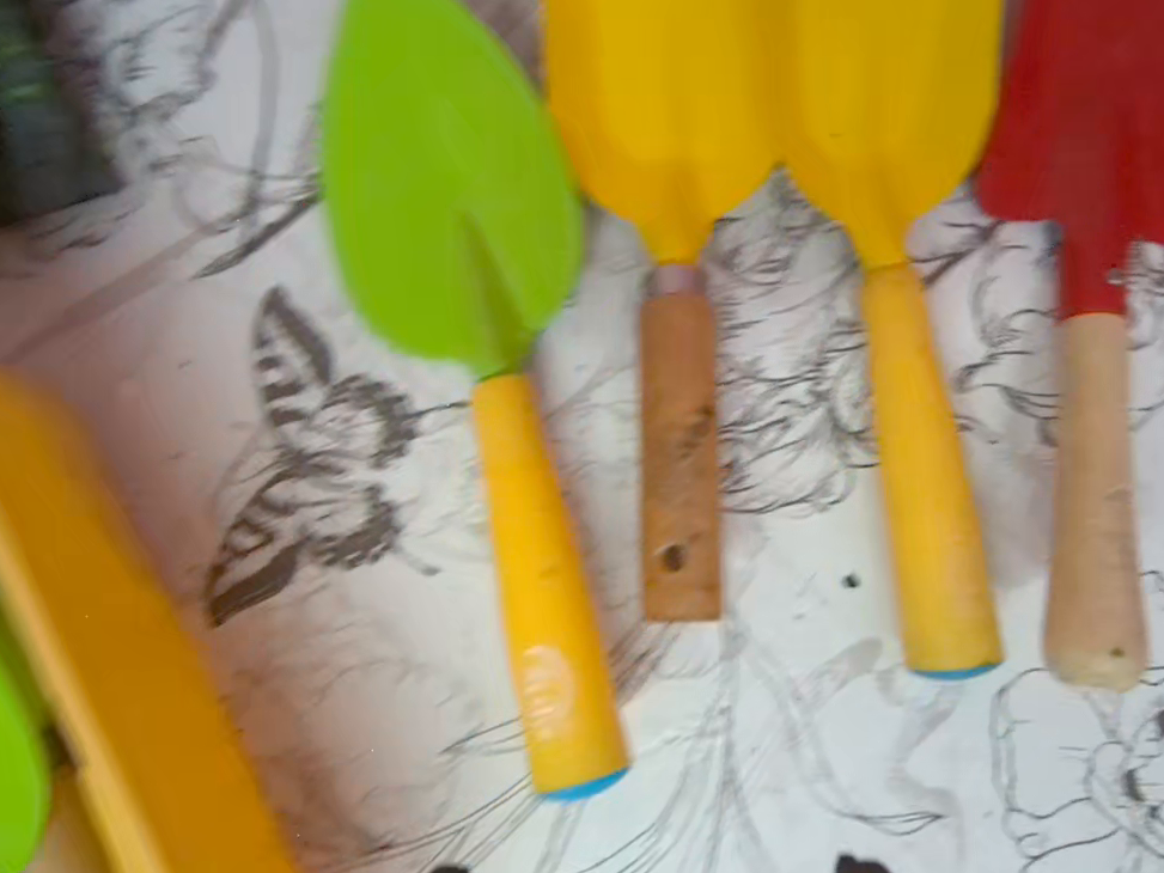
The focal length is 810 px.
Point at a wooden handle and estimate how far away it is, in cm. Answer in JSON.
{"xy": [1095, 615], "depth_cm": 18.7}
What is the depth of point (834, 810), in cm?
22.8
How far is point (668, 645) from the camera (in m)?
0.23
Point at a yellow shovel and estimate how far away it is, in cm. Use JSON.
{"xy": [656, 17], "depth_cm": 22.5}
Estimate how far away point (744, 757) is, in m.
0.23
